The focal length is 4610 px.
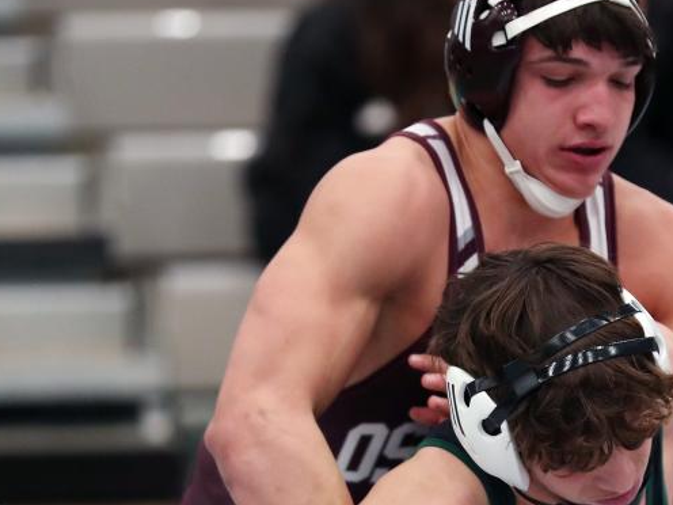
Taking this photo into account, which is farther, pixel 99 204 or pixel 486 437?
pixel 99 204

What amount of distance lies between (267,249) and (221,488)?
16.5ft

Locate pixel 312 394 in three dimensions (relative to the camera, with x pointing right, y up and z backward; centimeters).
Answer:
(-3, -15, -498)

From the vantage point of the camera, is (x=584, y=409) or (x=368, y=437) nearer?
(x=584, y=409)

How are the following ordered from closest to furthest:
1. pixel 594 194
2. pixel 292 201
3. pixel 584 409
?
pixel 584 409
pixel 594 194
pixel 292 201

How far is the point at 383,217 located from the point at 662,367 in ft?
1.91

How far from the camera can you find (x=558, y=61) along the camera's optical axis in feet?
16.2

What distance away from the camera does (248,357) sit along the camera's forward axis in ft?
16.2

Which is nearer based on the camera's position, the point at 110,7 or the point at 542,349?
the point at 542,349

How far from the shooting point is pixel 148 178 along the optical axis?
11307 mm

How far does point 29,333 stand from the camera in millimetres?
11214

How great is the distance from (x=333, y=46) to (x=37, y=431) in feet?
3.71

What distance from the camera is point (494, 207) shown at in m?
5.21

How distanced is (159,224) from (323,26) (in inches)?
46.8

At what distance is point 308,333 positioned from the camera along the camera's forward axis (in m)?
4.94

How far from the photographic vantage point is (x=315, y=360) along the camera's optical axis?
4.95 m

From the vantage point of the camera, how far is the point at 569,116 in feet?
16.3

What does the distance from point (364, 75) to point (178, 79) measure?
1849 mm

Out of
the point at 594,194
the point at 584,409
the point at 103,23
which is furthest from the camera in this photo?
the point at 103,23

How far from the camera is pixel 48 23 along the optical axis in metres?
13.0

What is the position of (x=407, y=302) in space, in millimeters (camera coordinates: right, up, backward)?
(80, -56, -5171)

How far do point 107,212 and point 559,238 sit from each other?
6.42m

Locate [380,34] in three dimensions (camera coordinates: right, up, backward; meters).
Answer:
(0.10, 0.48, -10.17)
